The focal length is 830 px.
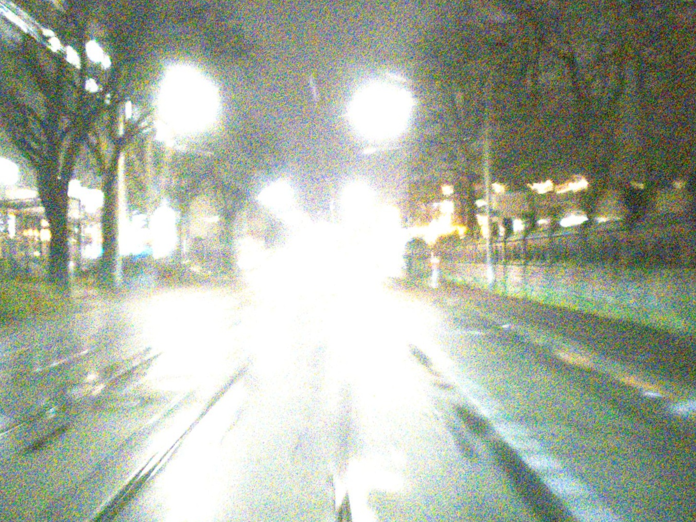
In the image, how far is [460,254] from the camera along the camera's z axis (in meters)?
45.7

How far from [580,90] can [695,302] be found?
48.4 ft

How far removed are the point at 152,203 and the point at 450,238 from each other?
739 inches

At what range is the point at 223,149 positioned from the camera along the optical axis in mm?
46646

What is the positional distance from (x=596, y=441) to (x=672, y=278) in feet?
33.8

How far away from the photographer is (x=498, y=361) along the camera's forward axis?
12.3 metres

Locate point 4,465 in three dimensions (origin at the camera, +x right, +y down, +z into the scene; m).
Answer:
(-2.51, 1.42, 6.13)

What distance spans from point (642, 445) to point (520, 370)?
167 inches

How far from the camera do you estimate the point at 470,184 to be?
6231cm

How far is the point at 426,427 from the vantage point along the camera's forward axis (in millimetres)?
7568

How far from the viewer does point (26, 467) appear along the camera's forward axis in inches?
241

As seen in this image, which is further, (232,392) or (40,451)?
(232,392)

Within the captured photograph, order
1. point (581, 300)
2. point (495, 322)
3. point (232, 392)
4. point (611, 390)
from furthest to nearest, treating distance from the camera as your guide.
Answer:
point (581, 300) > point (495, 322) > point (611, 390) > point (232, 392)

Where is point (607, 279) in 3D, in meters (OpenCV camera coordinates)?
(6.45, 0.44, 20.67)

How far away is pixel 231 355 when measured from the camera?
13.4 meters

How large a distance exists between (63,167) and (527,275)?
16139 millimetres

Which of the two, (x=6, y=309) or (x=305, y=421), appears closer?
(x=305, y=421)

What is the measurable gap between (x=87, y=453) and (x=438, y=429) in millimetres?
3030

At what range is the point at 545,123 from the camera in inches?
1144

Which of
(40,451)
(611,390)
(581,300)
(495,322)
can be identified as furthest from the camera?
(581,300)

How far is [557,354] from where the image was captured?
545 inches

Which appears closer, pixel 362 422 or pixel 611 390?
pixel 362 422

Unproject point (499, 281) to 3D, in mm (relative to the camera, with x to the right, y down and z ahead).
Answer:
(6330, 829, 34743)
